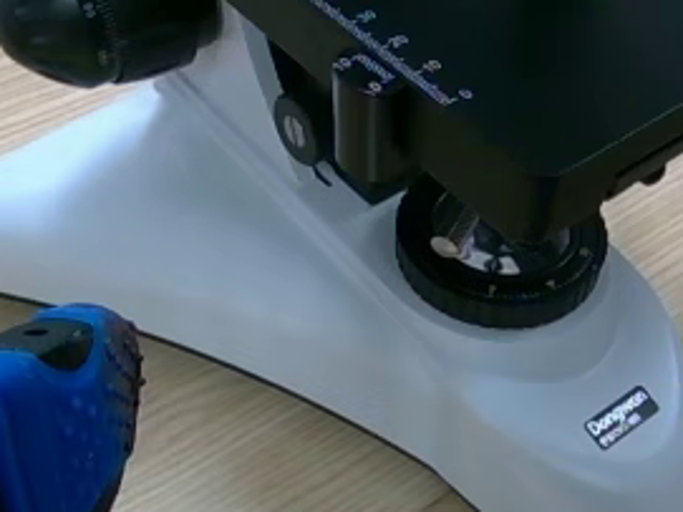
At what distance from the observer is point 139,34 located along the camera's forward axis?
0.937 feet

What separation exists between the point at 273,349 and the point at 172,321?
0.132 feet

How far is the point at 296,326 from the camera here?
321mm

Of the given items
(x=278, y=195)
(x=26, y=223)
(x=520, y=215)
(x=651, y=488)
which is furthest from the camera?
(x=26, y=223)

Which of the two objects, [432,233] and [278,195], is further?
[278,195]

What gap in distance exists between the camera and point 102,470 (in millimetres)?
114

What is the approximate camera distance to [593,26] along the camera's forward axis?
0.676 ft

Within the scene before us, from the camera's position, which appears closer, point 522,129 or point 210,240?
point 522,129

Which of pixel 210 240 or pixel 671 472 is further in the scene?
pixel 210 240

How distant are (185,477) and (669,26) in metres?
0.219

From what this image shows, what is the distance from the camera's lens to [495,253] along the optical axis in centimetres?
29.1

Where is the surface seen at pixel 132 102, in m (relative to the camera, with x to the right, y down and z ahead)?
(-0.077, -0.056, 0.380)

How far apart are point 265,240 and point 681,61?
166 millimetres

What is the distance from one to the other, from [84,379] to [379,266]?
0.665 ft

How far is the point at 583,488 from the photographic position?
0.919ft

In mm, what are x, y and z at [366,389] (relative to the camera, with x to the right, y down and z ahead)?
(8, 43, 315)

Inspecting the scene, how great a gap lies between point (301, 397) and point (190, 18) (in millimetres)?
140

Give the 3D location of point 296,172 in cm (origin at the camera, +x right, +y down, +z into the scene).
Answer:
(-1.4, -2.5, 31.7)

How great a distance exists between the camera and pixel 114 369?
0.116m

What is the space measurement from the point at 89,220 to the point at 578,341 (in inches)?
6.83

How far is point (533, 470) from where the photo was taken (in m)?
0.283

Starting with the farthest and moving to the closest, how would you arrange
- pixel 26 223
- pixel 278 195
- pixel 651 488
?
pixel 26 223
pixel 278 195
pixel 651 488

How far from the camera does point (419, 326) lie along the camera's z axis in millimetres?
297
